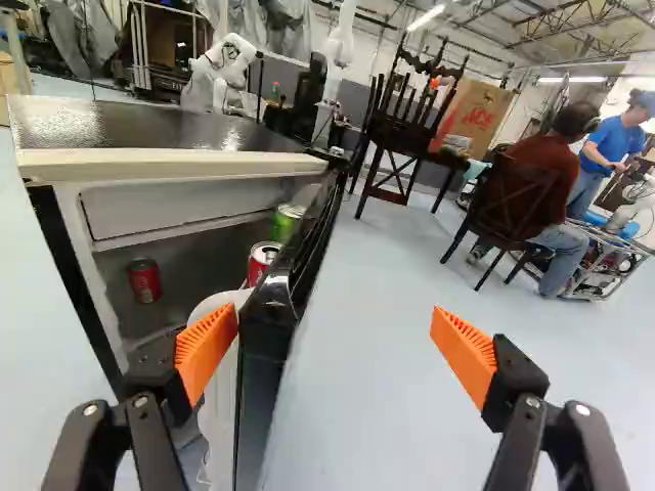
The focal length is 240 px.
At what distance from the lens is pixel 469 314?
154.5 centimetres

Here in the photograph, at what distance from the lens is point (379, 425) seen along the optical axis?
85.8 centimetres

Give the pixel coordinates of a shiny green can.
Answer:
(288, 219)

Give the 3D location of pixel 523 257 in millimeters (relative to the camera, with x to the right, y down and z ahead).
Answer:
(1445, 12, 1882)

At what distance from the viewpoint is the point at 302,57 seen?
11.217 feet

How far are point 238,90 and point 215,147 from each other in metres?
2.474

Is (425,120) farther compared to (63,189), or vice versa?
(425,120)

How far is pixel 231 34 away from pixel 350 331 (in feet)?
7.843

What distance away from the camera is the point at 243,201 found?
516mm

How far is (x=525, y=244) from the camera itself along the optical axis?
1.716 meters

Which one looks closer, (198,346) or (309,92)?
(198,346)

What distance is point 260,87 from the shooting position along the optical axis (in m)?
2.060

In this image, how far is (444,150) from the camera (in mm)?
2191

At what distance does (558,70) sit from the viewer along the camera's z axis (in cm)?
507.0

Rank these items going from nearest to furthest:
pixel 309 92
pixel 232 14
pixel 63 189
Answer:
pixel 63 189 < pixel 309 92 < pixel 232 14

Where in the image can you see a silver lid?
[263,256]

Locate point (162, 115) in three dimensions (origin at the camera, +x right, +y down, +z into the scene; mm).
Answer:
(-355, -286, 489)

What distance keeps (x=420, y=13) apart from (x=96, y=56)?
6781 millimetres

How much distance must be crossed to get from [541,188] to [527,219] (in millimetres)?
196
